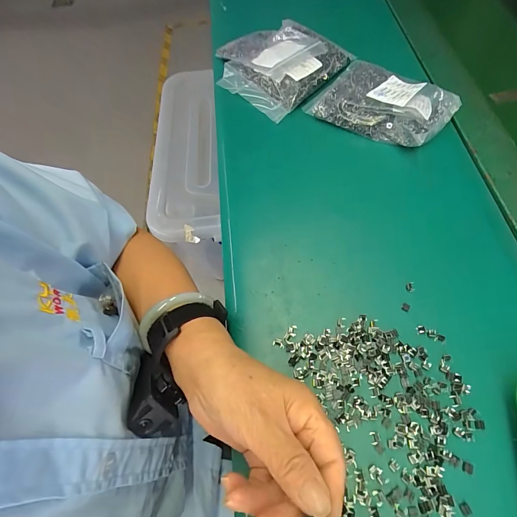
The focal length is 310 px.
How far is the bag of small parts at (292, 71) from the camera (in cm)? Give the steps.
Edges: (217, 84), (353, 58)
Actual size ≈ 19.6 cm
Size in pixels = √((353 − 217)² + (84 − 58)²) = 138 px
Depth = focal length × actual size ÷ size in pixels = 310 × 19.6 ÷ 138 = 44.0 cm
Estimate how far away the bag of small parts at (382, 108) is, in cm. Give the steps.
Edges: (303, 109), (461, 103)
Actual size ≈ 20.1 cm
Size in pixels = √((461 − 303)² + (109 − 103)²) = 158 px
Depth = focal length × actual size ÷ size in pixels = 310 × 20.1 ÷ 158 = 39.4 cm
